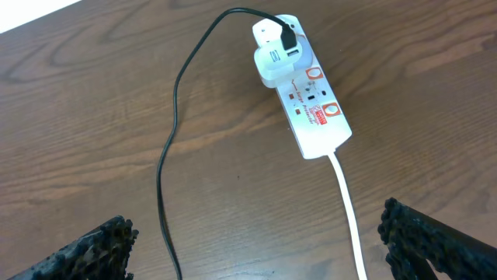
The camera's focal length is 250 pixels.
remaining stroke from fingertips to the white adapter at (289, 68) (cm): 24.1
pre-approach gripper alignment for the white adapter at (289, 68) (cm): 5.0 right, then 2.2 up
